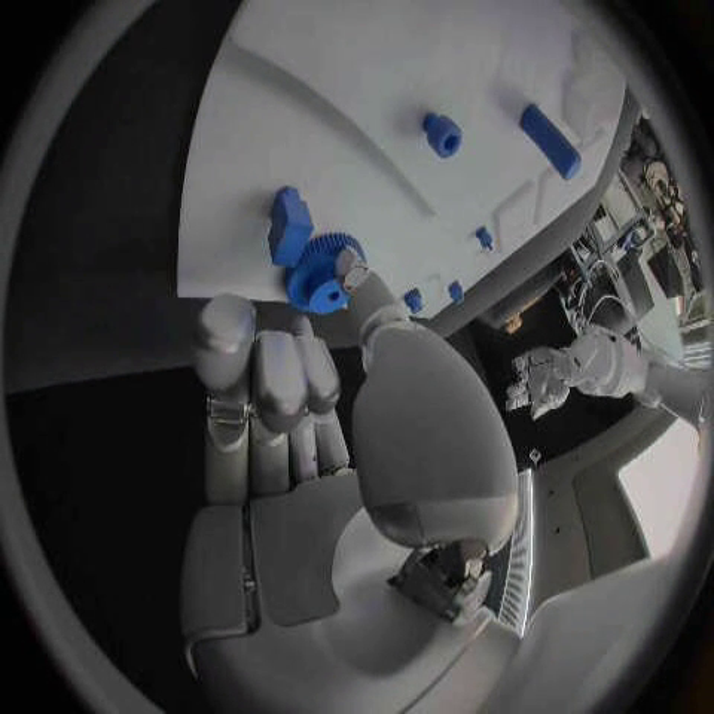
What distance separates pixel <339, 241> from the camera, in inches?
4.6 inches
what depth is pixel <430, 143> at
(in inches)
2.4 inches
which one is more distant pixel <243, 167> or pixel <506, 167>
pixel <506, 167>
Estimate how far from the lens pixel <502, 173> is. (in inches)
4.1 inches
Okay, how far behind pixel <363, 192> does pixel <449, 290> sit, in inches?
6.7 inches
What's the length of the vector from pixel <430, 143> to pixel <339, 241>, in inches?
2.7 inches
